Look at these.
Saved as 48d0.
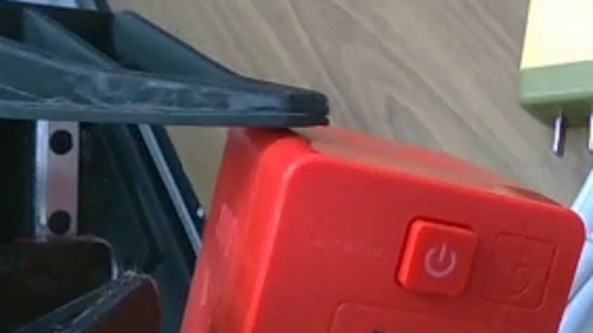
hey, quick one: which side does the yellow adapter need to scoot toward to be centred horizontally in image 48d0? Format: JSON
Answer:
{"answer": "left"}
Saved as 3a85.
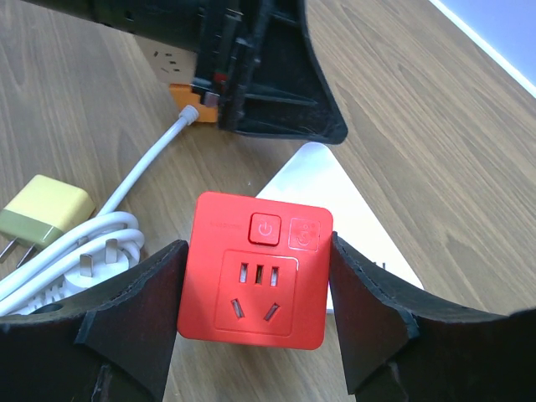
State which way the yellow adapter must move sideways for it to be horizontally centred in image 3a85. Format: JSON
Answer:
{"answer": "right"}
